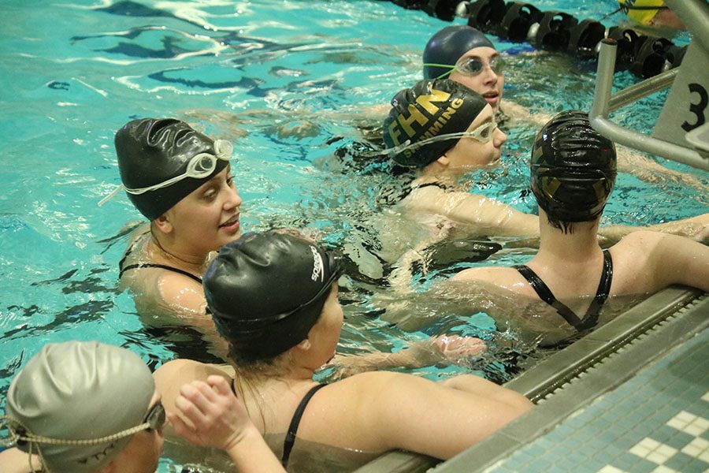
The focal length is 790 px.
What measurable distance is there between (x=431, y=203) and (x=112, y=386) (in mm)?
3093

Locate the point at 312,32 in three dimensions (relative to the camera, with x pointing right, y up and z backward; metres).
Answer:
(-0.53, 2.55, -9.96)

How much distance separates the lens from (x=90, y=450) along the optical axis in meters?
2.32

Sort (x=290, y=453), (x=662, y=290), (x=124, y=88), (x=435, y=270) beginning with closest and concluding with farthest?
(x=290, y=453) → (x=662, y=290) → (x=435, y=270) → (x=124, y=88)

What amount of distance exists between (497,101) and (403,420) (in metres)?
4.48

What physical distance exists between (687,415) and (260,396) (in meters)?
1.42

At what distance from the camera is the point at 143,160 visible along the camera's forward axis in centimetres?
393

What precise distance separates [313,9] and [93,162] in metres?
5.00

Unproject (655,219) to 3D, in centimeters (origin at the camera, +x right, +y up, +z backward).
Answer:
(212, 12, -560)

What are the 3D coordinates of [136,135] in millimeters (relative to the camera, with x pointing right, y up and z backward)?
(-1079, 501, -3936)

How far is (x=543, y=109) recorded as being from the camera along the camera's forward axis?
7430 mm

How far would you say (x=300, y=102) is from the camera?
7.90 meters

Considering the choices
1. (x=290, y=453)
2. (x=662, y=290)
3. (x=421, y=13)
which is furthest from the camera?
(x=421, y=13)

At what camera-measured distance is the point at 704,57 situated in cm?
208

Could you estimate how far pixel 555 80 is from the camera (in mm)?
8305

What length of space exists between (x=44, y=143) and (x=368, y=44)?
4291mm

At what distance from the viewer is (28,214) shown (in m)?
5.72

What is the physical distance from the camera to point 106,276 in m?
4.98

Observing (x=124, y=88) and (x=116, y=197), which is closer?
(x=116, y=197)

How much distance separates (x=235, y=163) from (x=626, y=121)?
354cm

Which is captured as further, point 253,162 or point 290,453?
point 253,162

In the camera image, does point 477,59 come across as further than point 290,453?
Yes

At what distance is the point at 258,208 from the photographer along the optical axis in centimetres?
590
